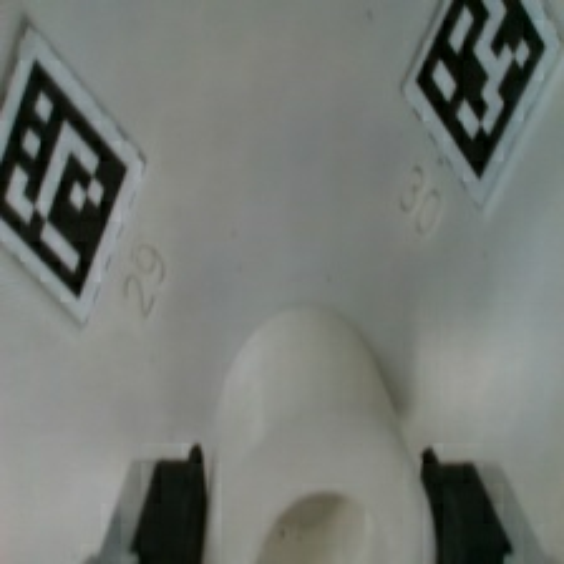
Depth reading at the spot at pixel [245, 222]? Give it in centimetres. A rough figure will do.
9 centimetres.

Range to the spot at pixel [273, 207]? Give it in centimetres. A rough figure will do.
9 centimetres.

What depth does the camera see the spot at pixel [313, 237] at? Give it in centimetres. A rough figure will do.
9 centimetres.

I want to know how far the spot at pixel [295, 187] is from the camera. Give it in centimetres. A rough figure will do.
9 centimetres.

Quick one: depth of the spot at pixel [323, 242]? Give it in centimetres. A rough figure will do.
9 centimetres.

